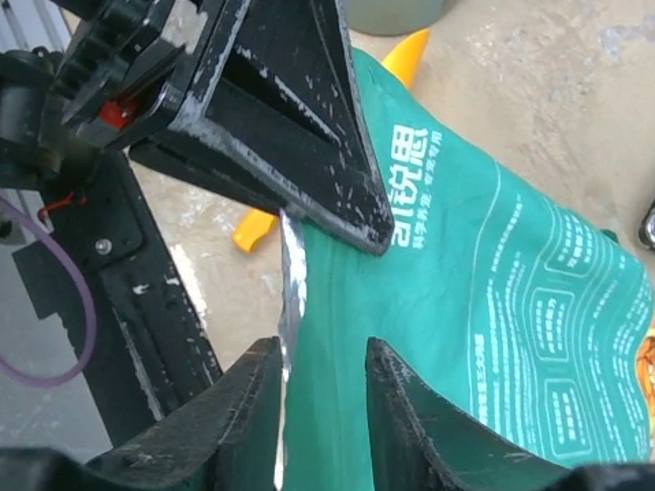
The real-world distance between point (358, 431) and point (312, 138) is approximately 8 centimetres.
The real-world distance between point (595, 248) and point (428, 100) is approximately 29 centimetres.
The real-world distance between point (149, 129) and point (383, 242) is approximately 8 centimetres.
